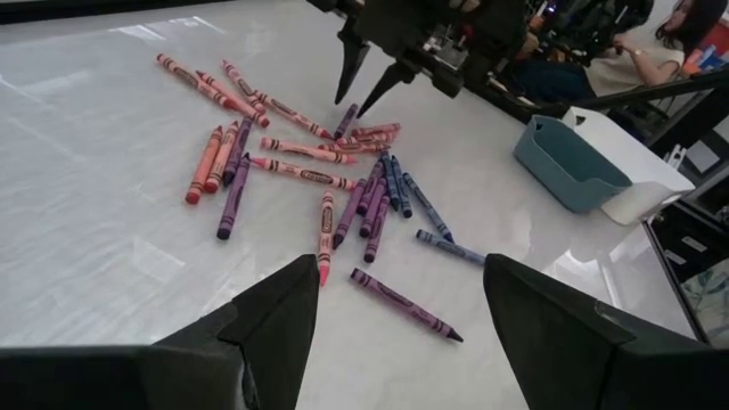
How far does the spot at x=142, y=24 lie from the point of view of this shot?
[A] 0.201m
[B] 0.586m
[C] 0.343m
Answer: C
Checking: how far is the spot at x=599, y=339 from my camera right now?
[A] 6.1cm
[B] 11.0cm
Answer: A
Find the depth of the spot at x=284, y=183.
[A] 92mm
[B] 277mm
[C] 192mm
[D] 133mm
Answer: B
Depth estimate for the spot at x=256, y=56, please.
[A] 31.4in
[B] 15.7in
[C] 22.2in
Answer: B
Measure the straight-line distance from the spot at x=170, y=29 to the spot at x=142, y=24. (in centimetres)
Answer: 2.3cm
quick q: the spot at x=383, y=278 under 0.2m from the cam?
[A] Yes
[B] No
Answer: B
